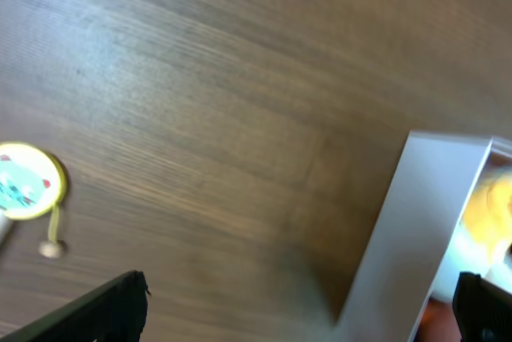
Q1. how far forward along the gripper's pointing direction is the yellow disc relative to the finger tips
A1. 0.118 meters.

Q2. Would the gripper have to move left or right to meet the yellow disc?
A2. Left.

